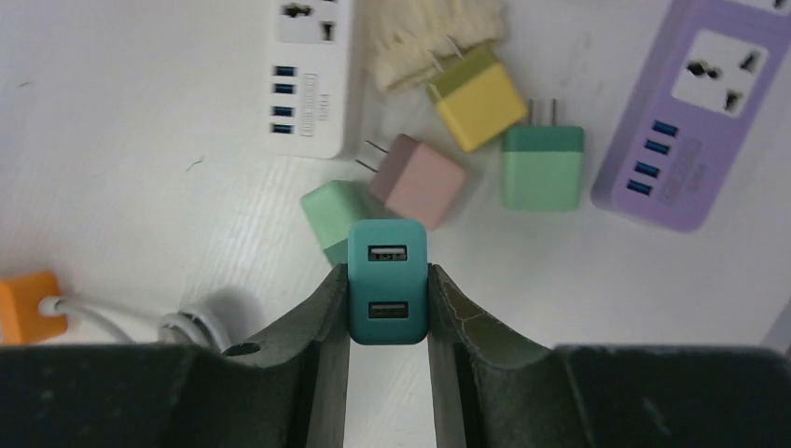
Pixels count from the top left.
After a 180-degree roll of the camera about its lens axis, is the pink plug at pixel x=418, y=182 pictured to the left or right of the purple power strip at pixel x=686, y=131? right
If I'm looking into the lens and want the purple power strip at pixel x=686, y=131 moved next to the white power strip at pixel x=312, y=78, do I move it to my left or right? right
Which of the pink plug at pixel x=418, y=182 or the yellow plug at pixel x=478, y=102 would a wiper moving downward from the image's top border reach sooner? the yellow plug
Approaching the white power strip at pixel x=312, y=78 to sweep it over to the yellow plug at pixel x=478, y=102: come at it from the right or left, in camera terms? left
